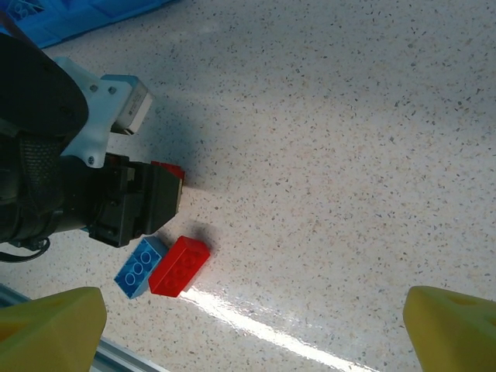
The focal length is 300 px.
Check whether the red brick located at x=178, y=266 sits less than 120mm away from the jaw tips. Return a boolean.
false

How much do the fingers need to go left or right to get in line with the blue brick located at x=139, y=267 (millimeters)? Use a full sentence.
The lateral move that lines the hand up with the blue brick located at x=139, y=267 is 123mm to the left.

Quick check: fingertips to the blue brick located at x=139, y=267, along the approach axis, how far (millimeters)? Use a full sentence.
Along the tool axis, the blue brick located at x=139, y=267 sits beyond the tool tip by 191mm.

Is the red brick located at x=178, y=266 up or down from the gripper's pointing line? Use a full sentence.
To aim directly at the red brick located at x=178, y=266, the end effector must shift, in its own frame, down.

